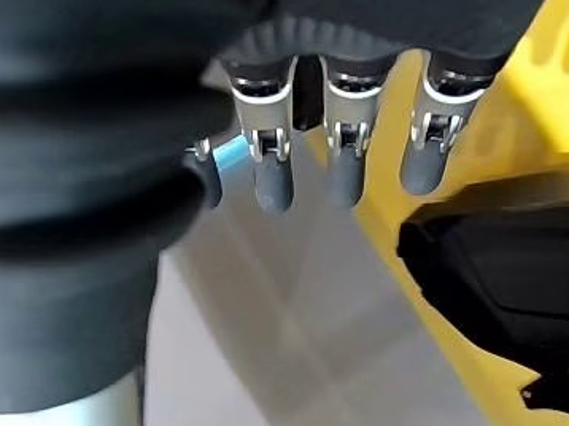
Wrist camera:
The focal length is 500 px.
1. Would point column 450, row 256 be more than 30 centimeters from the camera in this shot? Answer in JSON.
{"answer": true}
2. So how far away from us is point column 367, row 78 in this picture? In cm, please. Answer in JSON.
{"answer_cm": 14.1}
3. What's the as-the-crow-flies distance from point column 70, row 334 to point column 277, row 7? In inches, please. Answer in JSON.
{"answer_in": 1.9}
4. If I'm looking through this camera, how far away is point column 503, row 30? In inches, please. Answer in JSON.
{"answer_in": 3.4}
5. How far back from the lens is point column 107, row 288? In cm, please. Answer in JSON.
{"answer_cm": 6.1}
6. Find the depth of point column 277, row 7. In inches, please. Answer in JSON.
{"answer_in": 2.8}
